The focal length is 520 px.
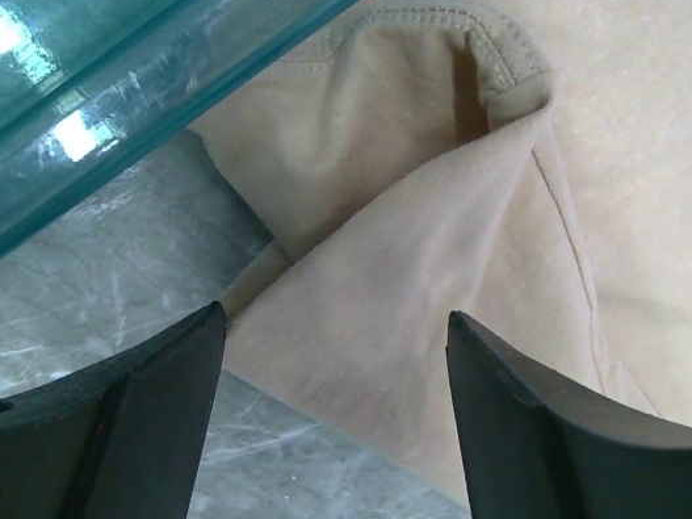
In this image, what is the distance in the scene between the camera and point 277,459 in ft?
0.687

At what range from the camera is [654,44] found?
0.580 feet

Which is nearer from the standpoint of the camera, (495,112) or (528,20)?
(495,112)

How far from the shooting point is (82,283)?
0.548 feet

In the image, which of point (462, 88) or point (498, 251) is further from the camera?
point (498, 251)

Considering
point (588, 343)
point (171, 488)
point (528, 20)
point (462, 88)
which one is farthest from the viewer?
point (588, 343)

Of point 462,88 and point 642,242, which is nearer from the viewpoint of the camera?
point 462,88

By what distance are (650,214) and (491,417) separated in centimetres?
14.6

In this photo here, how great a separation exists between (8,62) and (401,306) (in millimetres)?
132

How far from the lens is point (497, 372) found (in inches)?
3.88

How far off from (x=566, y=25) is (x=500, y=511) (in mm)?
152

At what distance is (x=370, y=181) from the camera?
0.154 metres

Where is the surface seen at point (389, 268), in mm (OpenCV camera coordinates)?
(13, 3, 157)

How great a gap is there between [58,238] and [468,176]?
0.411 ft

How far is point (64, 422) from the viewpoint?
0.232 feet

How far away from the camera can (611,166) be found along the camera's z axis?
0.191 metres

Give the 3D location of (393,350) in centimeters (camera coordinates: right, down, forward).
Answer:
(1.6, 3.1, 17.5)

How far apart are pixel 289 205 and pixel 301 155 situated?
1.6 cm

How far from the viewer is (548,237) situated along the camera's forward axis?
172 millimetres

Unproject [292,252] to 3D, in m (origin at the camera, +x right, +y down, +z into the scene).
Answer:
(-0.017, -0.002, 0.163)

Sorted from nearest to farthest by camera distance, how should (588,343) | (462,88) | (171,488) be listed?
(171,488)
(462,88)
(588,343)

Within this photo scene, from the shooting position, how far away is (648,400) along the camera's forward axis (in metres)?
0.241
